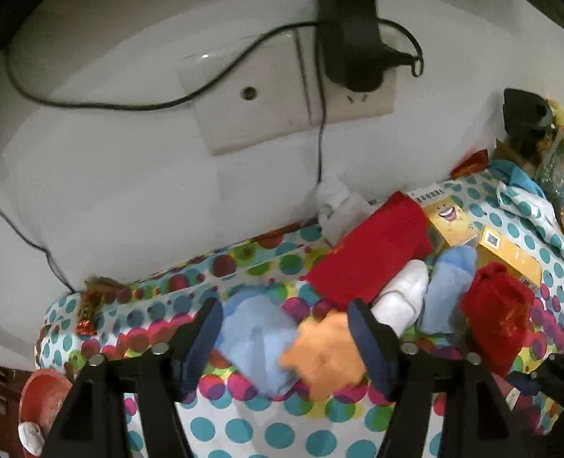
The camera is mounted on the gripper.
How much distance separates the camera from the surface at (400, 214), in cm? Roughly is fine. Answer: 17cm
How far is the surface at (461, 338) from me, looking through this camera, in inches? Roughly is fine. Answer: 6in
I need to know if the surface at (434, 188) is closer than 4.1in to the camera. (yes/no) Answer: no
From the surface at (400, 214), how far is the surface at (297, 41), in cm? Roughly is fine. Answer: 15cm
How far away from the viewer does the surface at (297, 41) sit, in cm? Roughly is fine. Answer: 13cm
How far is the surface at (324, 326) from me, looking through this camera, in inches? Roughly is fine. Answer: 5in
